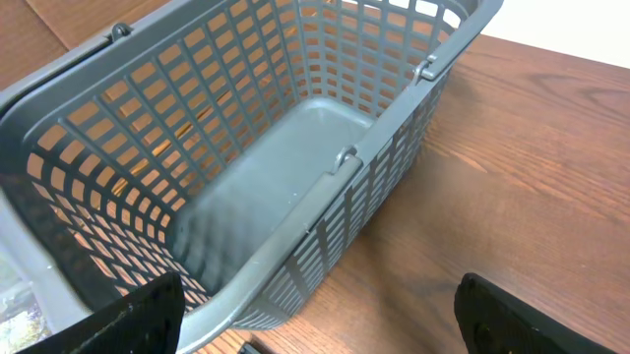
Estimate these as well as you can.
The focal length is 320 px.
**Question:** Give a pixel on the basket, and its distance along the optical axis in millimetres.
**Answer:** 296,226, 182 mm

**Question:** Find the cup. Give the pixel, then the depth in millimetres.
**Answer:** I can't find the cup in this picture.

